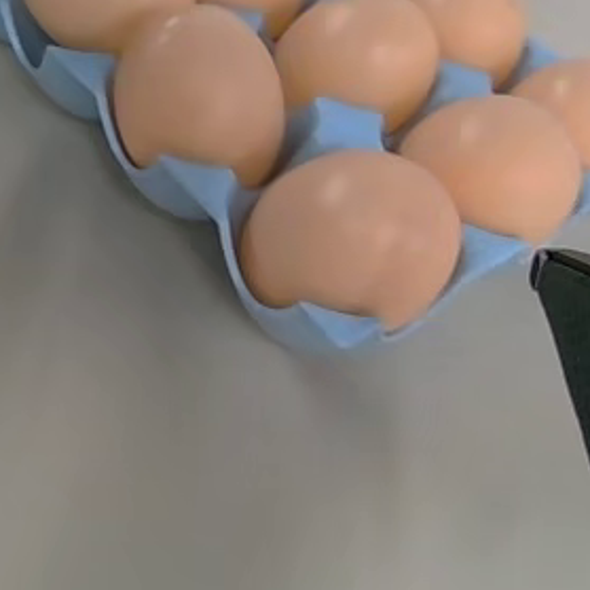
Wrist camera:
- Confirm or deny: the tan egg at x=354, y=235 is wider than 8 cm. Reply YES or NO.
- NO
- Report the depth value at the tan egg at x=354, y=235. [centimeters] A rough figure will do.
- It's 17 cm away.
